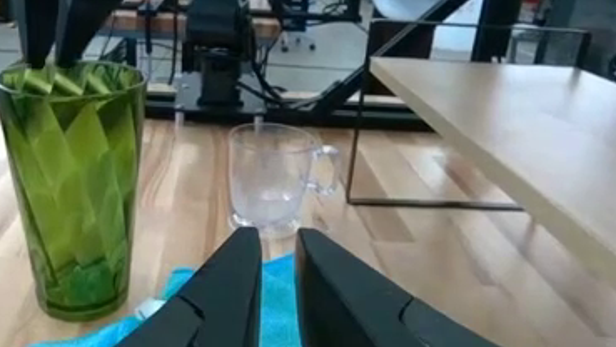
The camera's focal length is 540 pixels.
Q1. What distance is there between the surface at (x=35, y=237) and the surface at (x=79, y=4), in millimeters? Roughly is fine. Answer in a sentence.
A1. The straight-line distance between the surface at (x=35, y=237) and the surface at (x=79, y=4) is 150mm.

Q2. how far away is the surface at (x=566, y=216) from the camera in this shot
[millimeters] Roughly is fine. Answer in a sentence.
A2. In camera coordinates, the surface at (x=566, y=216) has a depth of 229mm.

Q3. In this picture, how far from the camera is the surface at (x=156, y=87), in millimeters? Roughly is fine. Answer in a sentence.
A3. Seen from the camera, the surface at (x=156, y=87) lies at a depth of 803mm.

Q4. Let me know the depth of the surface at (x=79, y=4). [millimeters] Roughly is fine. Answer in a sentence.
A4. The distance from the camera to the surface at (x=79, y=4) comes out to 316mm.

